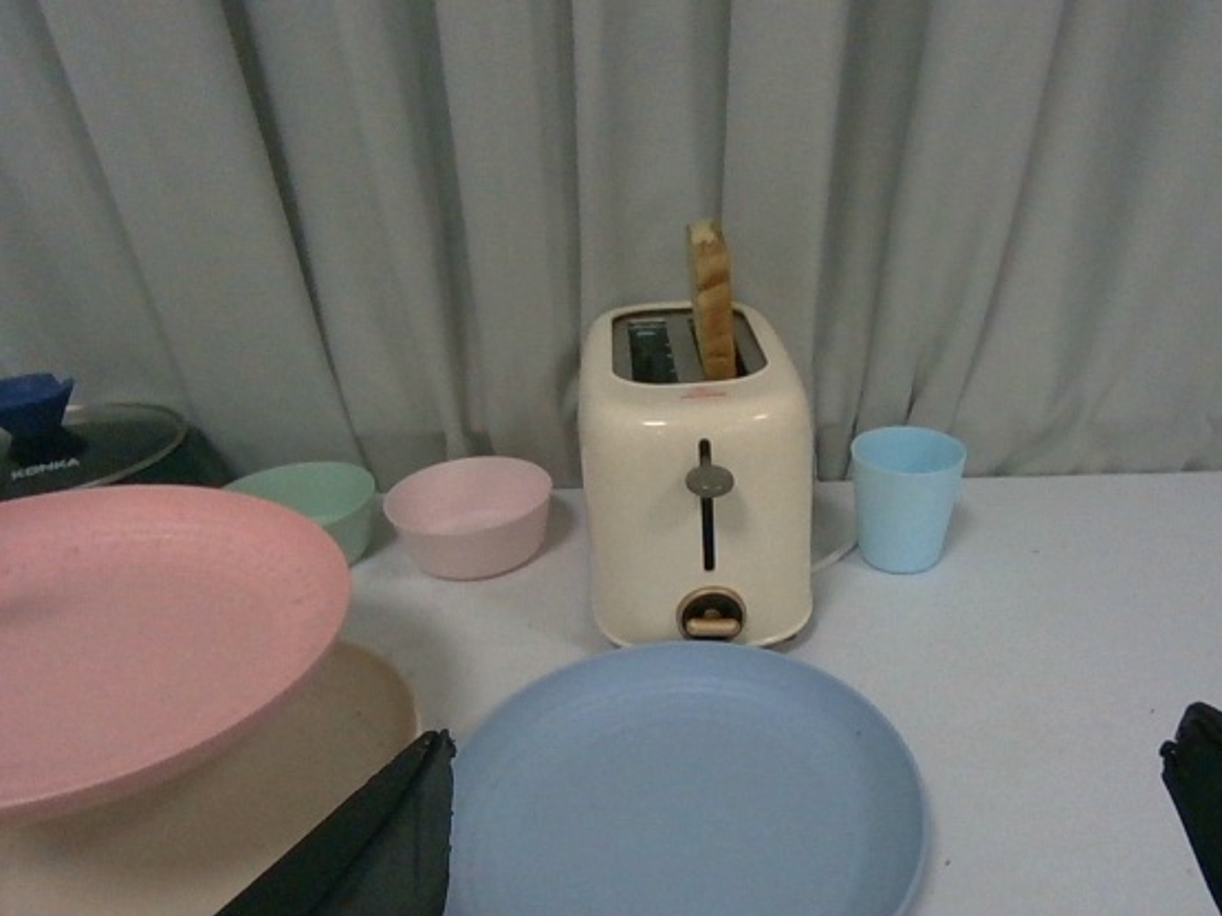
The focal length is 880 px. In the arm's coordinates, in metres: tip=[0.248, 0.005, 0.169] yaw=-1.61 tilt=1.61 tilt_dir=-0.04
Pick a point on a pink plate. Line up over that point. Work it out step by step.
Pink plate: pixel (168, 611)
Spot straight below the gripper: below the image
Gap right in the image ≈ -0.266 m
Gap up in the image ≈ 0.271 m
Image right, in the arm's axes = (cos(yaw), sin(yaw)) = (cos(-1.61), sin(-1.61)) = (-0.039, -0.999)
Image up, in the arm's axes = (-sin(yaw), cos(yaw)) = (0.999, -0.039)
Move = gap right × image right + gap up × image up = -0.266 × (-0.039, -0.999) + 0.271 × (0.999, -0.039) = (0.281, 0.255) m
Goal = tip + move = (0.248, 0.005) + (0.281, 0.255) = (0.529, 0.260) m
Length of the move = √(0.281² + 0.255²) = 0.379 m
Lined up before the move (within 0.02 m)? 0.379 ≥ 0.02, so no
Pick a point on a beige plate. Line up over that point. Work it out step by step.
Beige plate: pixel (104, 886)
Spot straight below the gripper: below the image
Gap right in the image ≈ -0.283 m
Gap up in the image ≈ 0.194 m
Image right, in the arm's axes = (cos(yaw), sin(yaw)) = (cos(-1.61), sin(-1.61)) = (-0.039, -0.999)
Image up, in the arm's axes = (-sin(yaw), cos(yaw)) = (0.999, -0.039)
Move = gap right × image right + gap up × image up = -0.283 × (-0.039, -0.999) + 0.194 × (0.999, -0.039) = (0.205, 0.275) m
Goal = tip + move = (0.248, 0.005) + (0.205, 0.275) = (0.453, 0.280) m
Length of the move = √(0.205² + 0.275²) = 0.343 m
Lined up before the move (within 0.02 m)? 0.343 ≥ 0.02, so no
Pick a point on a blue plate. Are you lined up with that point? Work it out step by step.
Blue plate: pixel (692, 835)
Spot straight below the gripper: below the image
Gap right in the image ≈ -0.021 m
Gap up in the image ≈ 0.221 m
Image right, in the arm's axes = (cos(yaw), sin(yaw)) = (cos(-1.61), sin(-1.61)) = (-0.039, -0.999)
Image up, in the arm's axes = (-sin(yaw), cos(yaw)) = (0.999, -0.039)
Move = gap right × image right + gap up × image up = -0.021 × (-0.039, -0.999) + 0.221 × (0.999, -0.039) = (0.222, 0.012) m
Goal = tip + move = (0.248, 0.005) + (0.222, 0.012) = (0.470, 0.017) m
Length of the move = √(0.222² + 0.012²) = 0.222 m
Lined up (within 0.02 m)? 0.222 ≥ 0.02, so no
